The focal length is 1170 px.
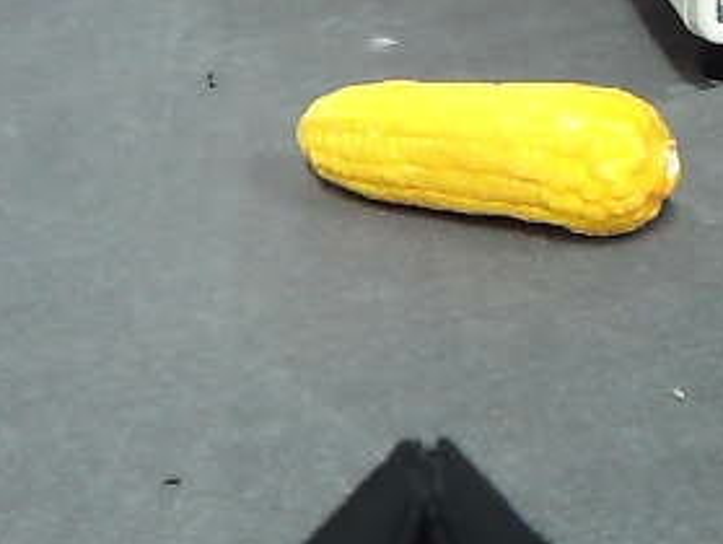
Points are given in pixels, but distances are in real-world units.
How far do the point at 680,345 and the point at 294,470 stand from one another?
4.28 inches

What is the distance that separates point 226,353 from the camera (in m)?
0.344

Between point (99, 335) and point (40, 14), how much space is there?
0.960ft

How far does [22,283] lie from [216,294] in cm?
6.9

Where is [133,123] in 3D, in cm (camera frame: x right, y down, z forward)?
(-9.2, -6.0, 48.0)

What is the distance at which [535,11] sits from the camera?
51.6 centimetres

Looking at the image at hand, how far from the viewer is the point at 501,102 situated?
0.361 meters

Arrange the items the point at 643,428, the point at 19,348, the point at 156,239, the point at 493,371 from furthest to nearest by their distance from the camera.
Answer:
the point at 156,239 > the point at 19,348 > the point at 493,371 > the point at 643,428

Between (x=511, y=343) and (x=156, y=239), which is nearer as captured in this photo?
(x=511, y=343)

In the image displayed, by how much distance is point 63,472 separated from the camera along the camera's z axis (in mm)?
312

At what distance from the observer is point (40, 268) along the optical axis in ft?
1.305

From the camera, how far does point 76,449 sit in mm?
319

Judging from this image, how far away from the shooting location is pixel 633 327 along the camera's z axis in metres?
0.325

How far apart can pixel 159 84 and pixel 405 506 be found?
0.420 metres

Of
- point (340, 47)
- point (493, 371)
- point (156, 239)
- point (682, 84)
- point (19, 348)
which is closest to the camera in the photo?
point (493, 371)

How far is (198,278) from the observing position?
14.92 inches

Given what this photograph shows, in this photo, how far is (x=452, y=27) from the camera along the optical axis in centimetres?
51.5

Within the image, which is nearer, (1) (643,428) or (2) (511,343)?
(1) (643,428)

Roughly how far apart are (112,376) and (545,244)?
0.136m

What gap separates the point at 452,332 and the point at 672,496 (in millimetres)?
85

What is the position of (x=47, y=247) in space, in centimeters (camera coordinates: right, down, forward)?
(-10.7, -0.9, 40.8)

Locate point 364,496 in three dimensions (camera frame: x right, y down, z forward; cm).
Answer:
(0.0, 2.2, 11.5)

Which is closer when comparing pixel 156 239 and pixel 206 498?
pixel 206 498
